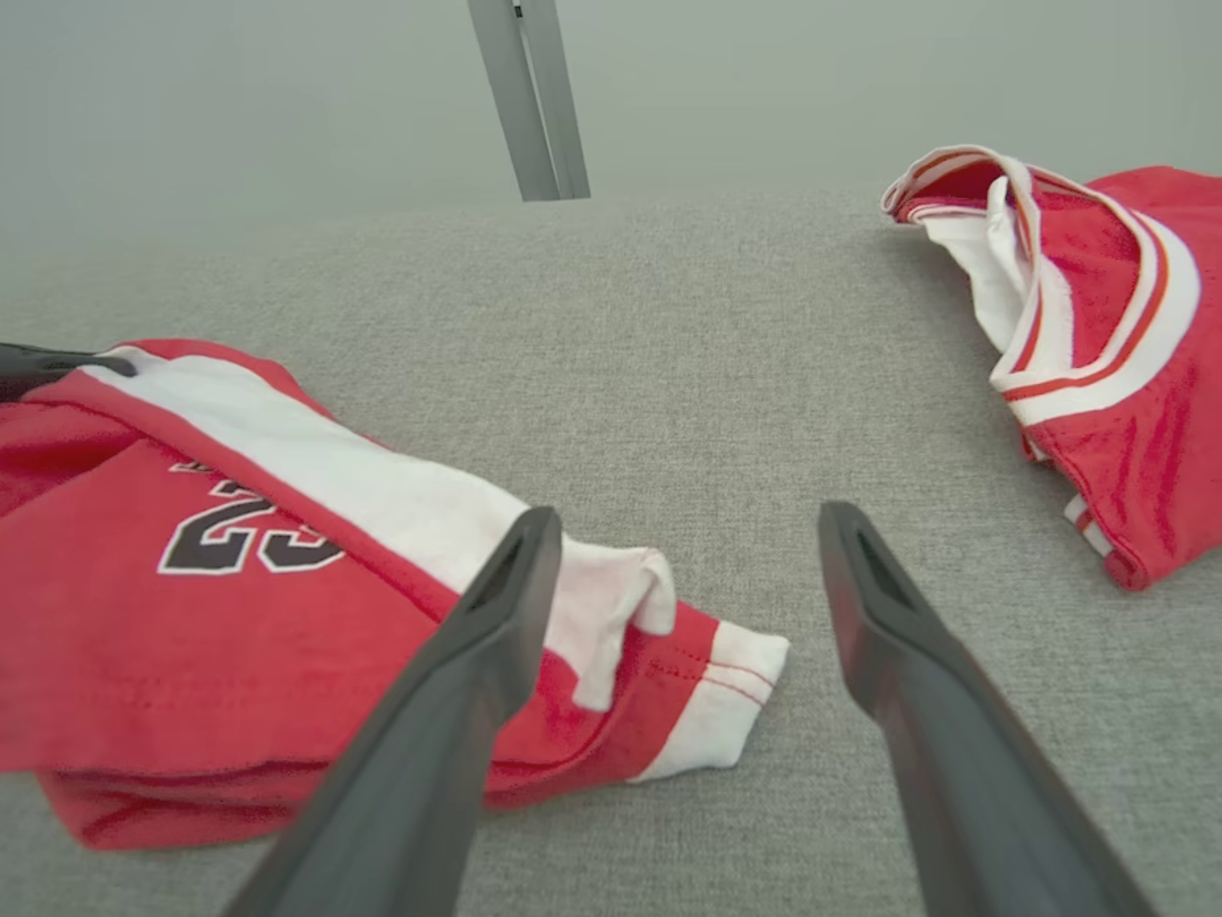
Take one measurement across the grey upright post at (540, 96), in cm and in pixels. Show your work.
Actual size ≈ 7.8 cm
Opposite edges: (494, 105), (571, 91)
Apparent size = √((571 - 494)² + (105 - 91)²) = 78 px
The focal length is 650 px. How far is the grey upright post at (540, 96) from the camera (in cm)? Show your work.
Distance = focal length · actual size / apparent size = 650 · 7.8 / 78 = 65.0 cm
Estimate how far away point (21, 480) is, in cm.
15.6
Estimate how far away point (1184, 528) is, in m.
0.157
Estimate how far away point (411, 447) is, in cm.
22.5
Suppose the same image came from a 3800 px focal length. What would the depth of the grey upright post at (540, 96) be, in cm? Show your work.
Distance = focal length · actual size / apparent size = 3800 · 7.8 / 78 = 380.0 cm
